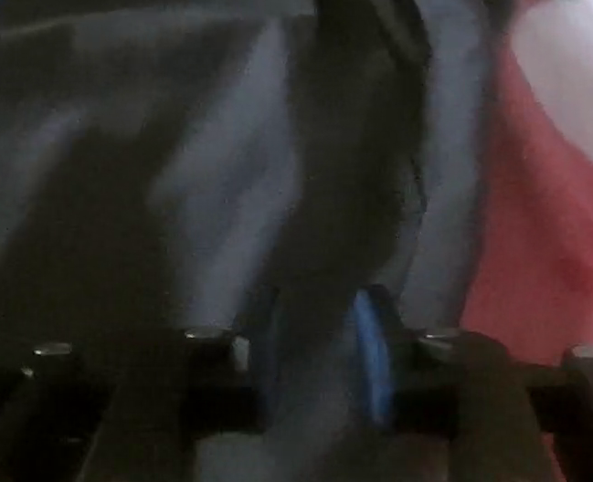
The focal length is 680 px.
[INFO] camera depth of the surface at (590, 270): 18.3 cm.
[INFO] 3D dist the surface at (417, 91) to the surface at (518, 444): 15.4 cm.
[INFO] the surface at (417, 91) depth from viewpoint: 20.7 cm.
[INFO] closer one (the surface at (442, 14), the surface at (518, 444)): The surface at (518, 444).
